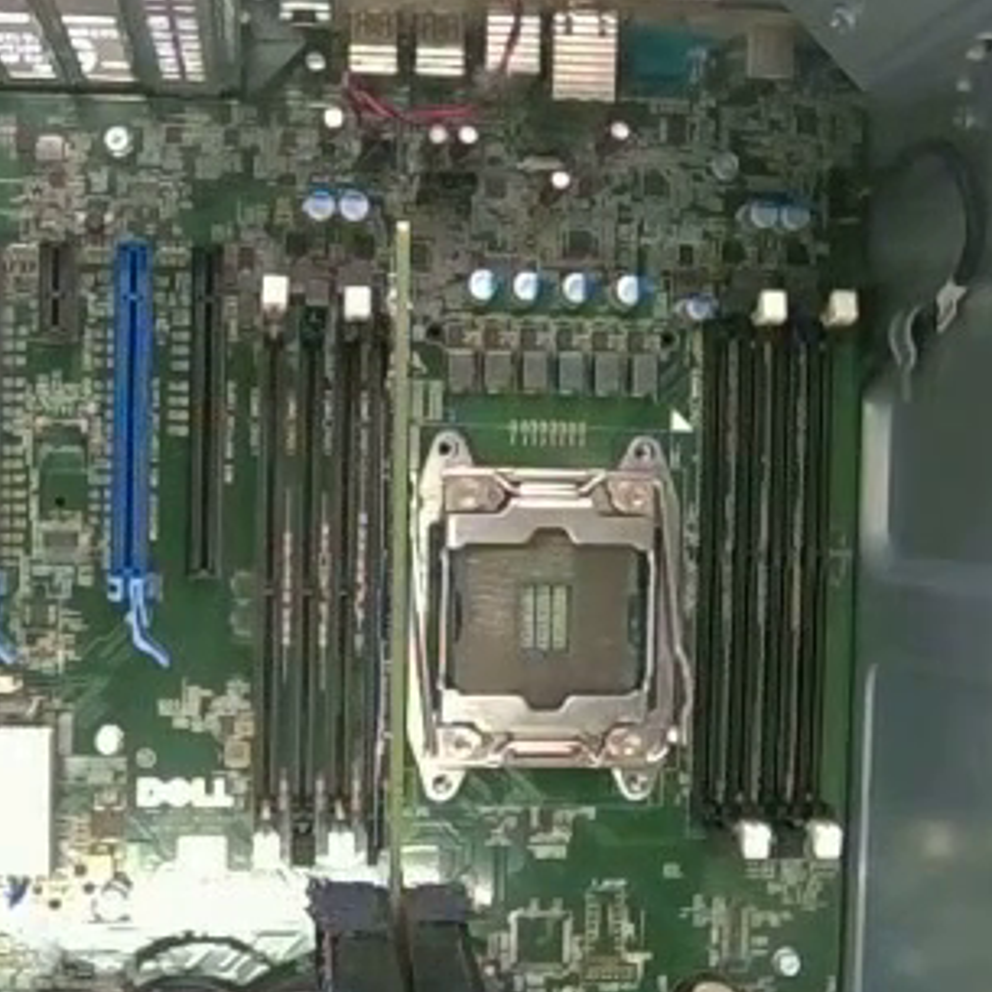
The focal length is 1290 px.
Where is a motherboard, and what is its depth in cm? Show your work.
Position in the image: (30, 801)
Edges: (284, 83), (291, 970)
Span in pixels = sqrt((291 - 284)^2 + (970 - 83)^2) = 887 px
Real span: about 24.8 cm
Depth = focal length * real span / span in pixels = 1290 * 24.8 / 887 = 36.1 cm
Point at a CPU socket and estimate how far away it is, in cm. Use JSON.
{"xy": [557, 606], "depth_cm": 35.9}
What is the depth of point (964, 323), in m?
0.319
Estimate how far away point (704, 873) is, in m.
0.367
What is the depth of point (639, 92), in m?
0.358
